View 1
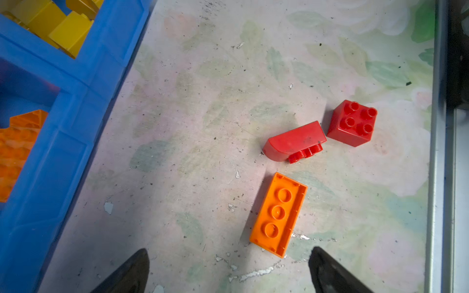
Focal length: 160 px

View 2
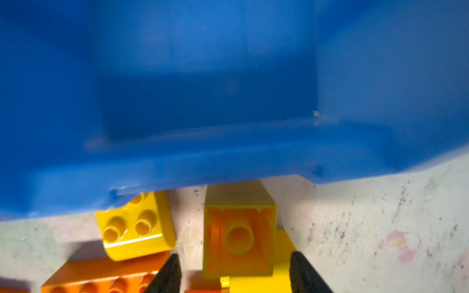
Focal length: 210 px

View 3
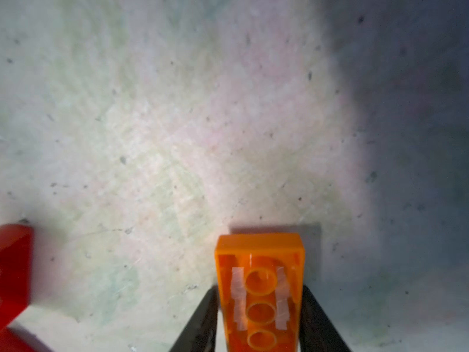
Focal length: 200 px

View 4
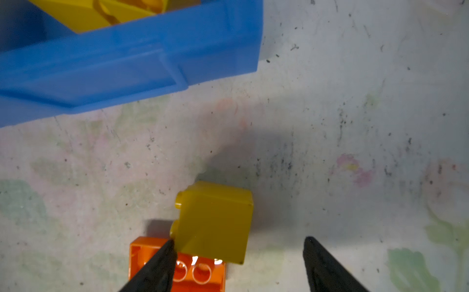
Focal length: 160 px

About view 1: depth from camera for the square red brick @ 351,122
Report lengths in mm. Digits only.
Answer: 155
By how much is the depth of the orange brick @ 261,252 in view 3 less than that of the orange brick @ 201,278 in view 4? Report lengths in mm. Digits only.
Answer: 37
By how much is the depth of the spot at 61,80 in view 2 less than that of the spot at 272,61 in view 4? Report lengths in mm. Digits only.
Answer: 29
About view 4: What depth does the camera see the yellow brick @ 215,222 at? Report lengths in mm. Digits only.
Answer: 91
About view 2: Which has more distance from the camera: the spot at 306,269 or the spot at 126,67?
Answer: spot at 126,67
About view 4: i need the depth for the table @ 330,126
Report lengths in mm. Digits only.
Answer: 117
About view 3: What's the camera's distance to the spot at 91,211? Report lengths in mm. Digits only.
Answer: 87
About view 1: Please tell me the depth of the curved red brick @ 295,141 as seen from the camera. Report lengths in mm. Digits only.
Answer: 143
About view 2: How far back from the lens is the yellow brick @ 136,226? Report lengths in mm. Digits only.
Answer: 109
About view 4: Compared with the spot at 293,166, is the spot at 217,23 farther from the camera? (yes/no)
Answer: no
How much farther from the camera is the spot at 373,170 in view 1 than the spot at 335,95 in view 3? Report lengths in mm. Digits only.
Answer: 100
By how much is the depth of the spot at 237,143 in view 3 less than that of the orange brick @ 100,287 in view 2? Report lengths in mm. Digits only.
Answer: 43
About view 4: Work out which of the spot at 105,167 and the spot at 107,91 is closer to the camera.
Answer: spot at 107,91
